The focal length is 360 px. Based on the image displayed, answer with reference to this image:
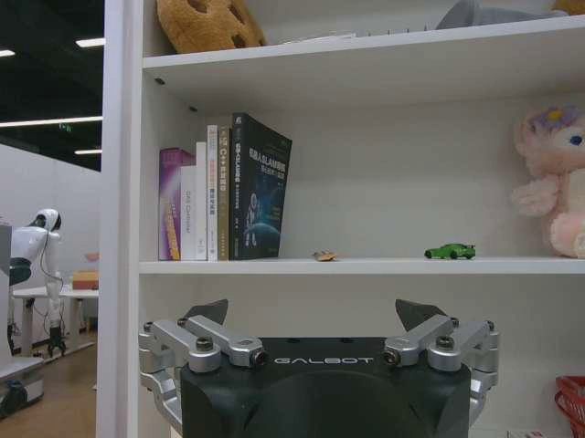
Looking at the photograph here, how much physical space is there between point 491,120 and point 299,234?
459 mm

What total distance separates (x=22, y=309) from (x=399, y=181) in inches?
139.60

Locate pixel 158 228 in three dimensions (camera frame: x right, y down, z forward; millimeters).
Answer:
(-243, 9, 647)

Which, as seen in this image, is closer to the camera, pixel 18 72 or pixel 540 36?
pixel 540 36

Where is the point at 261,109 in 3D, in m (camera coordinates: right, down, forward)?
(-0.069, -0.252, 0.786)

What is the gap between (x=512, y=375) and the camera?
0.706 meters

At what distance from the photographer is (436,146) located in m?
0.745

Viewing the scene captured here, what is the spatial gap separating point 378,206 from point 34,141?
649.5 centimetres

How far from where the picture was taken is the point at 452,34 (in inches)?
20.56

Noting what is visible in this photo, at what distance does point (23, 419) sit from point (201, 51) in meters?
2.773

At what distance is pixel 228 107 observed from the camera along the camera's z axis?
77.5cm

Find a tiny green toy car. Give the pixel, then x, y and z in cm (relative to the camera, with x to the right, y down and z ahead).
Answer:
(449, 250), at (24.4, 4.2, 56.1)

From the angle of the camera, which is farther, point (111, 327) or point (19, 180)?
point (19, 180)

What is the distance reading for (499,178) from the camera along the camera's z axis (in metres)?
0.722

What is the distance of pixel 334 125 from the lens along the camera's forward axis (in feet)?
2.564

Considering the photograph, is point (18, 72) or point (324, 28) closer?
point (324, 28)

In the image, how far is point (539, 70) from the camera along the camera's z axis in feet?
2.022

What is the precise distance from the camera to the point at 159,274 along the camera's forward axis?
64.6 centimetres
